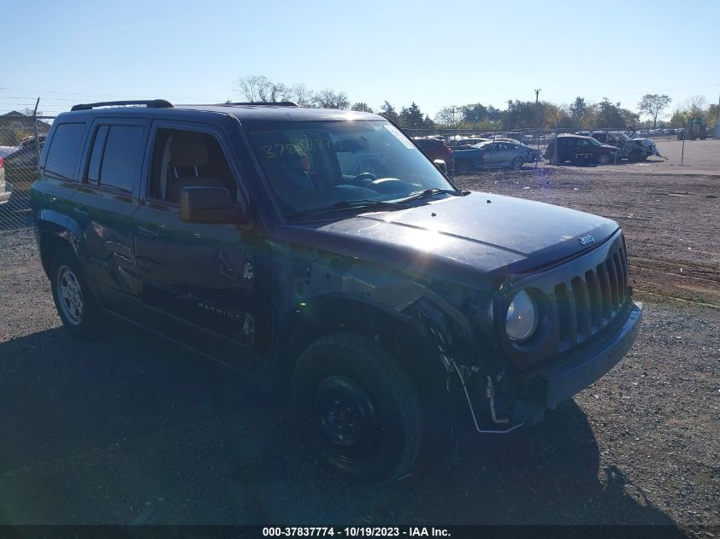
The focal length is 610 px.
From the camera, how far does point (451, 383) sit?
9.73 ft

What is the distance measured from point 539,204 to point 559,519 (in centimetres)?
221

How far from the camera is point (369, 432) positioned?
3270 mm

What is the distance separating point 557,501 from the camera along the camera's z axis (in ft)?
10.9

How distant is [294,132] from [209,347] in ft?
5.20

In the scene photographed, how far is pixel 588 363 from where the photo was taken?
10.3 ft

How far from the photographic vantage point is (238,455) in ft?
12.6

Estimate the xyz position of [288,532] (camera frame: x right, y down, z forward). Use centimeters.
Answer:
(-37, 136, 314)

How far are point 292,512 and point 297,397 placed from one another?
0.64 m

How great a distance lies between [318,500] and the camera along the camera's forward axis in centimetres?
339

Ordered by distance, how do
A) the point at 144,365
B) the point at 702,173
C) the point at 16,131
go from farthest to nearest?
1. the point at 702,173
2. the point at 16,131
3. the point at 144,365

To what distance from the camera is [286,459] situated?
3787 mm

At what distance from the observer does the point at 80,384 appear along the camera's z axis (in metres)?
4.92

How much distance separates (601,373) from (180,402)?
118 inches

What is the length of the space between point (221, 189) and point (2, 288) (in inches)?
228

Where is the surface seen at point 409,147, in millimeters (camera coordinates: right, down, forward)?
(403, -1002, 4992)

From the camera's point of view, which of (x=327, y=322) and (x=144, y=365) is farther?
(x=144, y=365)

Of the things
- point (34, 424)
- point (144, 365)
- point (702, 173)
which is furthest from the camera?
point (702, 173)

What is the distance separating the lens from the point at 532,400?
2.88m

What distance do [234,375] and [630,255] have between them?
257 inches

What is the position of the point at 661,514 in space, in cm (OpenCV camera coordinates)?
(157, 128, 317)

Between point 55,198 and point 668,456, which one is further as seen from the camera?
point 55,198

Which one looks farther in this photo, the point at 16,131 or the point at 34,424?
the point at 16,131
